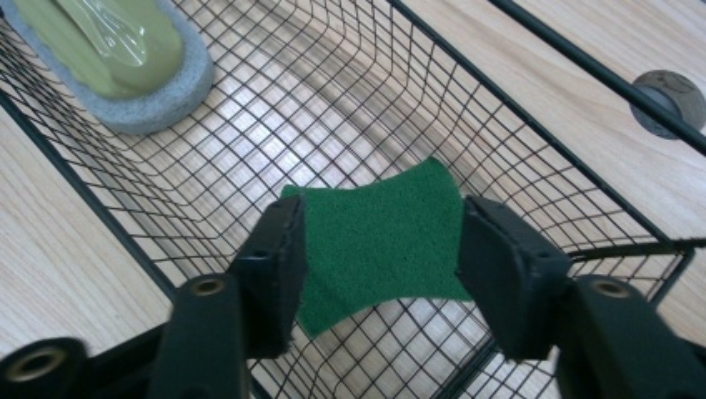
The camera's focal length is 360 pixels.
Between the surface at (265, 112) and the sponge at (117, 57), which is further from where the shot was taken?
surface at (265, 112)
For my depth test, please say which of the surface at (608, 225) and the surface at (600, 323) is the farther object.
surface at (608, 225)
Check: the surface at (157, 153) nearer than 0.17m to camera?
Nope.
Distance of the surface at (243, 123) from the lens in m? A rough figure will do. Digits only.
0.22
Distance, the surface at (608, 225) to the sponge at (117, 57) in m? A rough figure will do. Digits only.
0.29
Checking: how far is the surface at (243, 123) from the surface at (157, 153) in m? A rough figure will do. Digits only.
0.05
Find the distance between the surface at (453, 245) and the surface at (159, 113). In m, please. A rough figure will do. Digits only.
0.18
